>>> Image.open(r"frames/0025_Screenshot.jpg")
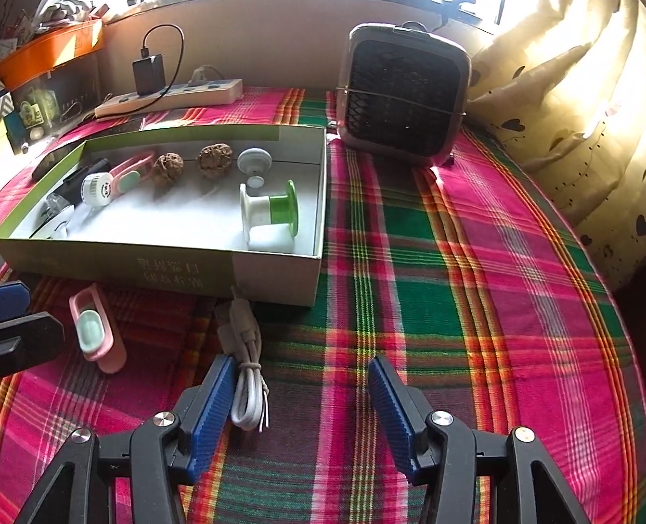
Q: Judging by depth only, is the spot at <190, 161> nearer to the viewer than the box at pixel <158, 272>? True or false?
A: false
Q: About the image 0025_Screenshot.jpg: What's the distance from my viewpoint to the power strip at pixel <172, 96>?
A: approx. 14 inches
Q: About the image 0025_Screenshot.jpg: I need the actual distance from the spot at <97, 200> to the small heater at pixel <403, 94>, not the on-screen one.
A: approx. 10 inches
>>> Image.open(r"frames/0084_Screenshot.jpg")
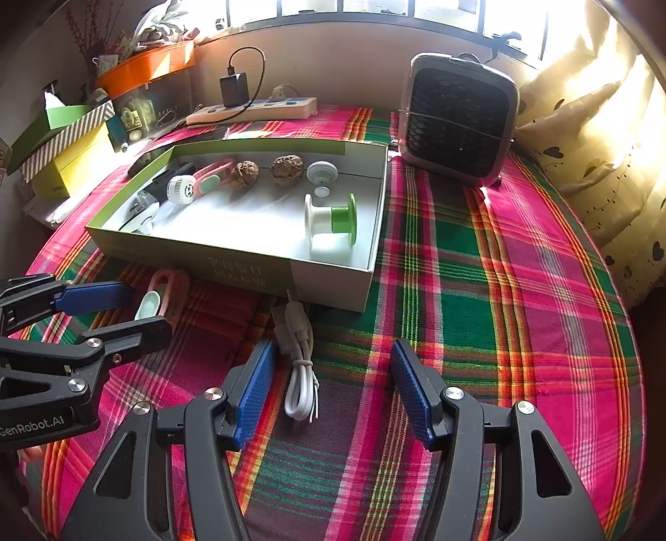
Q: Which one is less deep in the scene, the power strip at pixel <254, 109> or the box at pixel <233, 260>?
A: the box
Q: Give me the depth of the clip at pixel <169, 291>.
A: approx. 5 inches
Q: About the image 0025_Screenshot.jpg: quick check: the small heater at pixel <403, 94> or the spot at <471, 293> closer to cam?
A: the spot at <471, 293>
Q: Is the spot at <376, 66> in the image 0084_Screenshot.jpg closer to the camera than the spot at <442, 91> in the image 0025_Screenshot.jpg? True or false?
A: false
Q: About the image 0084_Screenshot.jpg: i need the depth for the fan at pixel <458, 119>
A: approx. 7 inches
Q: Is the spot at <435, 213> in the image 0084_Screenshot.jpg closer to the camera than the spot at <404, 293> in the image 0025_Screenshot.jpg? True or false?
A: false
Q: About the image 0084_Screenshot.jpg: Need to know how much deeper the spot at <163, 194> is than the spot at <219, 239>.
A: approx. 1 inch
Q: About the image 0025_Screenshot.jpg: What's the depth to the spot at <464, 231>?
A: approx. 8 inches
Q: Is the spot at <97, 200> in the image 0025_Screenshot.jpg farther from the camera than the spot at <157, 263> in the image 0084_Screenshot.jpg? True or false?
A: true
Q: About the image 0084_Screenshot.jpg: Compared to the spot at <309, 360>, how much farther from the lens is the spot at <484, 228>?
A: approx. 3 inches
